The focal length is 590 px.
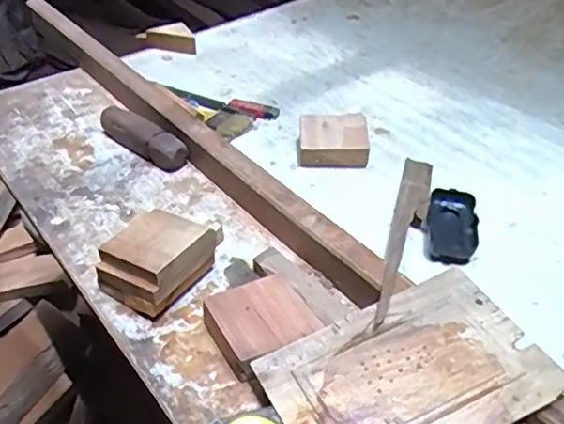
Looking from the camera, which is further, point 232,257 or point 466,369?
point 232,257

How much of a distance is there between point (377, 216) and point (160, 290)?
1.047 ft

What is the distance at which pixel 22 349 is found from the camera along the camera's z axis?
1244 mm

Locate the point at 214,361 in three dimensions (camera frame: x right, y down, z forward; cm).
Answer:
(-6.6, 14.6, 56.1)

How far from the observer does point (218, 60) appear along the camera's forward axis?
1064mm

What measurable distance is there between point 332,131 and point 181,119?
8.11 inches

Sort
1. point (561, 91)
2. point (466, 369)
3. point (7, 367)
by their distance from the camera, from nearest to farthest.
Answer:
1. point (466, 369)
2. point (561, 91)
3. point (7, 367)

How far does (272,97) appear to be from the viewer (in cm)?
97.9

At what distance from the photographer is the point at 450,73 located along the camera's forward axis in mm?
1039

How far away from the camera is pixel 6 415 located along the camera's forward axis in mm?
1159

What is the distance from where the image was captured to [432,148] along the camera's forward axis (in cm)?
87.2

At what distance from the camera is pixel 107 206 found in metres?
0.743

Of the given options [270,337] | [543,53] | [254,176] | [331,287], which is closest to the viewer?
[270,337]

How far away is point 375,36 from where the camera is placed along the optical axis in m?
1.139

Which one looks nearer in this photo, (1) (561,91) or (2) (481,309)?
(2) (481,309)

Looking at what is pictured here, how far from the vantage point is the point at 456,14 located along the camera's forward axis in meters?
1.229

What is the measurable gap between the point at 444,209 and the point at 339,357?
0.956 feet

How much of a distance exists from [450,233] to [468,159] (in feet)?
0.585

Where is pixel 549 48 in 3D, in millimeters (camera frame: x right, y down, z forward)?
(461, -280, 1121)

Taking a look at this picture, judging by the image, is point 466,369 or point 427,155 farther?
point 427,155

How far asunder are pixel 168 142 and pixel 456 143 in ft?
1.339

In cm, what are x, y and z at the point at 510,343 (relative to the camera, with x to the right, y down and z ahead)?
(19.2, 11.3, 51.5)

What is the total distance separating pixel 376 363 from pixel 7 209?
1.278 meters
